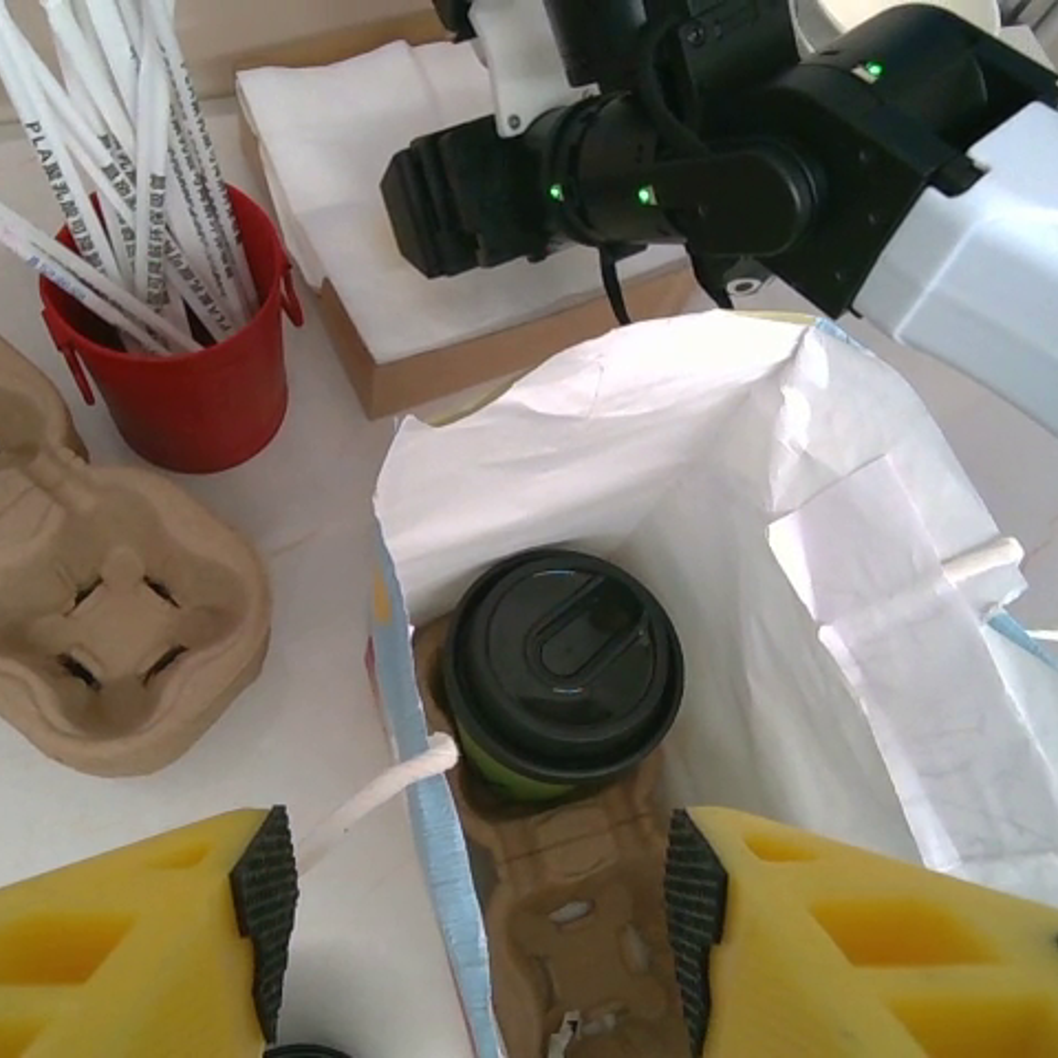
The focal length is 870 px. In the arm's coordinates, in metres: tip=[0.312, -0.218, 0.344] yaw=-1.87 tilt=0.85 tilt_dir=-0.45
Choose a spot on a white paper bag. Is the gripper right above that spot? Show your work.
White paper bag: at (860, 552)
Spot straight below the gripper: (357, 878)
Error right in the image ≈ 0.117 m
Error up in the image ≈ 0.076 m
Image right, in the arm's axes = (cos(yaw), sin(yaw)) = (cos(-1.87), sin(-1.87)) = (-0.295, -0.956)
Image up, in the arm's axes = (-sin(yaw), cos(yaw)) = (0.956, -0.295)
Move = error right · image right + error up · image up = 0.117 · (-0.295, -0.956) + 0.076 · (0.956, -0.295) = (0.038, -0.134) m
Target = tip + move = (0.312, -0.218) + (0.038, -0.134) = (0.350, -0.352) m
Distance to move = √(0.038² + (-0.134)²) = 0.139 m
Lined up (within 0.02 m)? 0.139 ≥ 0.02, so no
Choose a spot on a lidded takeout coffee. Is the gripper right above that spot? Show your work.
Lidded takeout coffee: at (563, 668)
Spot straight below the gripper: (357, 878)
Error right in the image ≈ 0.065 m
Error up in the image ≈ 0.069 m
Image right, in the arm's axes = (cos(yaw), sin(yaw)) = (cos(-1.87), sin(-1.87)) = (-0.295, -0.956)
Image up, in the arm's axes = (-sin(yaw), cos(yaw)) = (0.956, -0.295)
Move = error right · image right + error up · image up = 0.065 · (-0.295, -0.956) + 0.069 · (0.956, -0.295) = (0.047, -0.082) m
Target = tip + move = (0.312, -0.218) + (0.047, -0.082) = (0.359, -0.300) m
Distance to move = √(0.047² + (-0.082)²) = 0.095 m
Lined up (within 0.02 m)? 0.095 ≥ 0.02, so no
